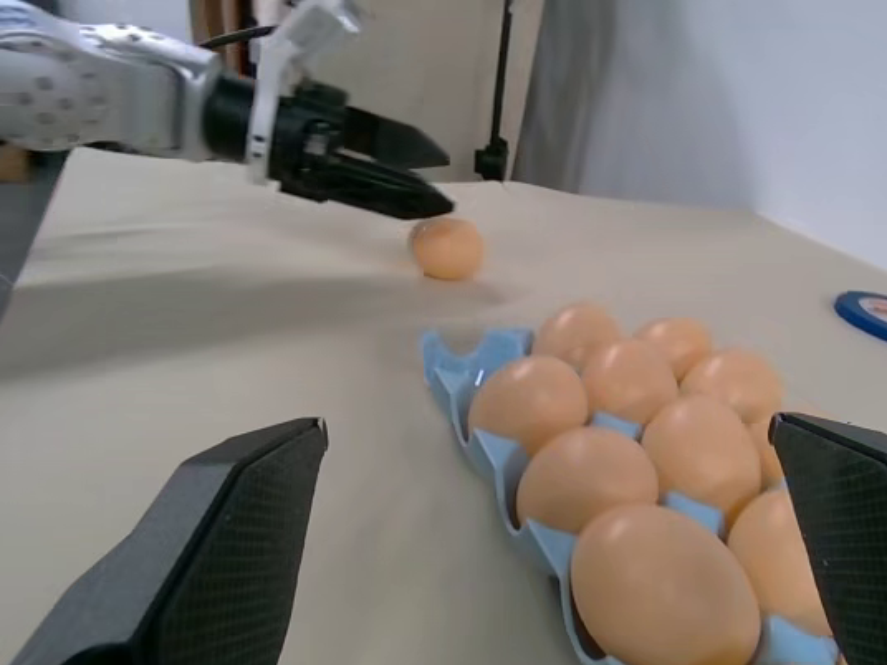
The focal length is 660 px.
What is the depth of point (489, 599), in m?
0.201
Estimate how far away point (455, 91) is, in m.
0.978
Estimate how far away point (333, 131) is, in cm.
34.2
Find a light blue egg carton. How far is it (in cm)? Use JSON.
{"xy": [454, 376], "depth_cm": 26.7}
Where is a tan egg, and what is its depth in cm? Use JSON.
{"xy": [664, 596], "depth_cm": 15.4}
